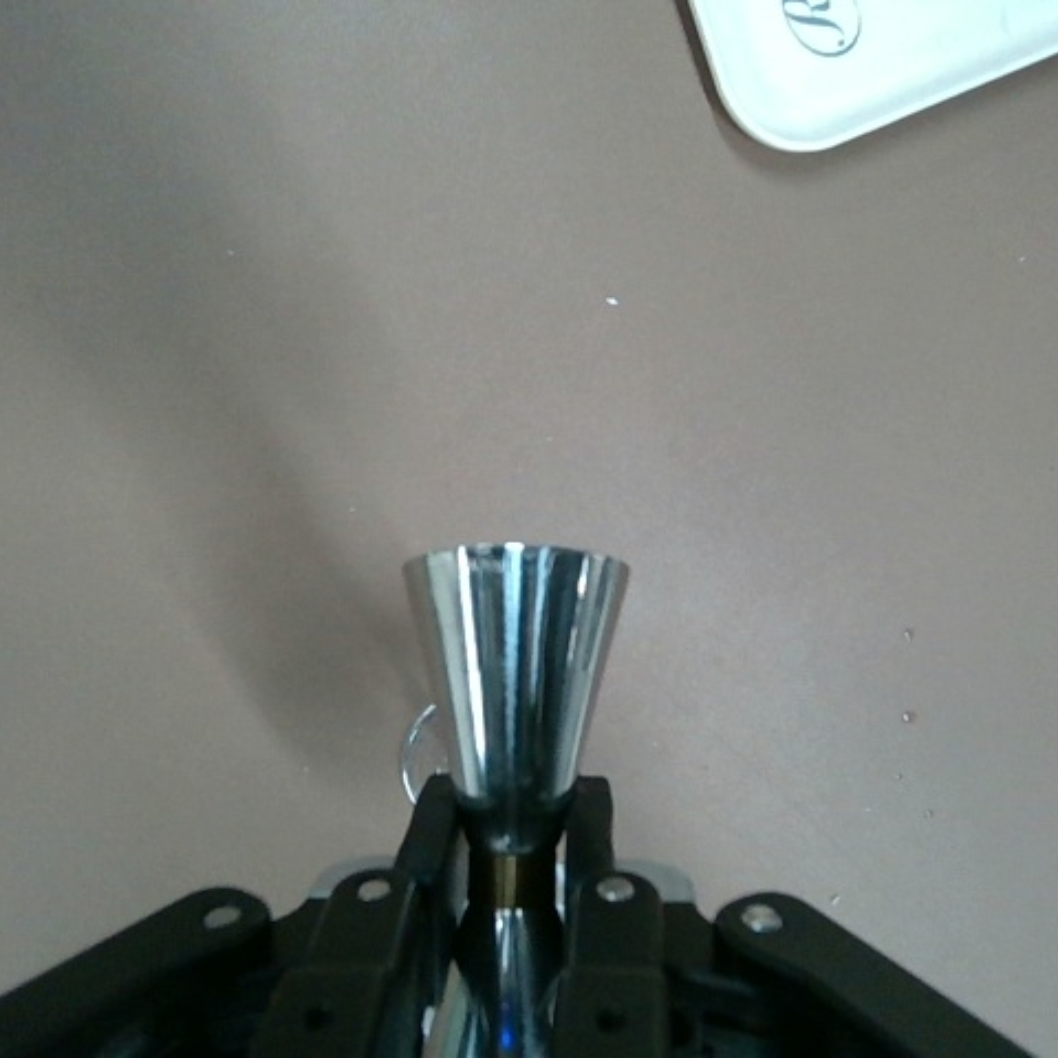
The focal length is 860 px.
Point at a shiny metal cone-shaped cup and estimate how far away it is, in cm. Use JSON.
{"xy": [514, 618], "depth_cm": 13.5}
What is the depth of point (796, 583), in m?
0.358
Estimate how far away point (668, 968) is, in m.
0.107
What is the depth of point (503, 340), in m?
0.320
